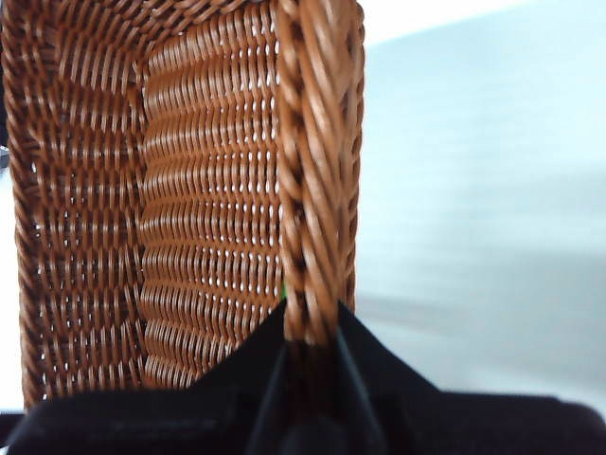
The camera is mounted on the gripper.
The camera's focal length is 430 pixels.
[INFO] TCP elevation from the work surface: 15.6 centimetres.
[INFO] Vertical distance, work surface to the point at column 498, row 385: 0.0 centimetres.
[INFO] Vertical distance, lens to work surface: 26.6 centimetres.
